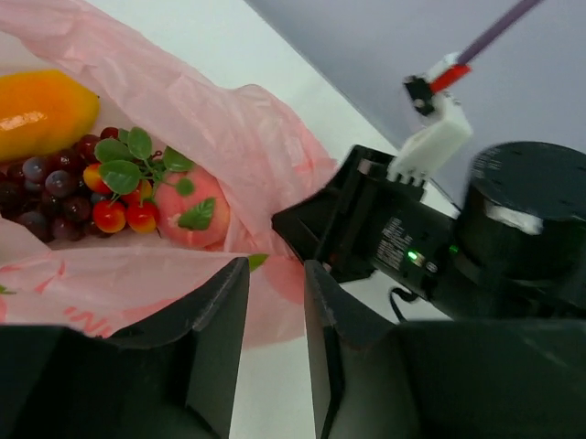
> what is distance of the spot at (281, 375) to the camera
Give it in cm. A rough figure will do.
Approx. 34 centimetres.
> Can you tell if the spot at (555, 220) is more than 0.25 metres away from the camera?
No.
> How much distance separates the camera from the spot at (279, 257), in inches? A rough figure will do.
Approx. 12 inches.
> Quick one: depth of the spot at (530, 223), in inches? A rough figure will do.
Approx. 6 inches.
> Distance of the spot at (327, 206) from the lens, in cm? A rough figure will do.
Approx. 26 centimetres.
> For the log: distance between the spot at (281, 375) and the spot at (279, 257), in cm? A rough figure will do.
Approx. 12 centimetres.
